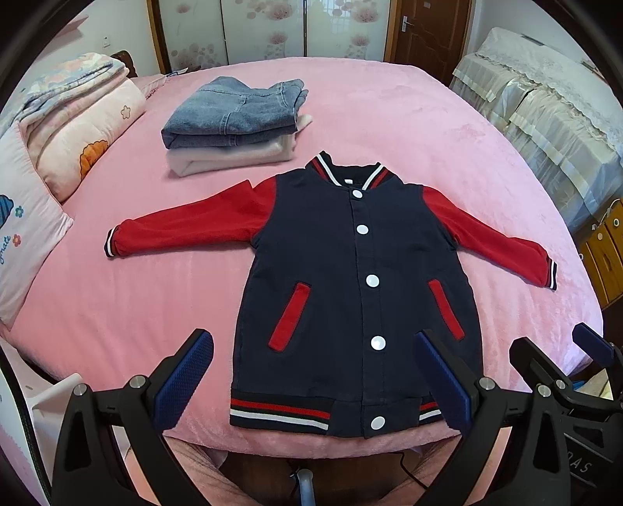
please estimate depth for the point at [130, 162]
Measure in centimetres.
~48.8 cm.
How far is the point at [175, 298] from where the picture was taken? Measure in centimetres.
~28.4 cm.
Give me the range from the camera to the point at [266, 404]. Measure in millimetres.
~219 mm.
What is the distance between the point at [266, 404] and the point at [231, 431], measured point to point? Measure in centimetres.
~5.7 cm.
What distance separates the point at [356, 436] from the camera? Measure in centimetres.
~20.4 cm.
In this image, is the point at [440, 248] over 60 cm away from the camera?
No.
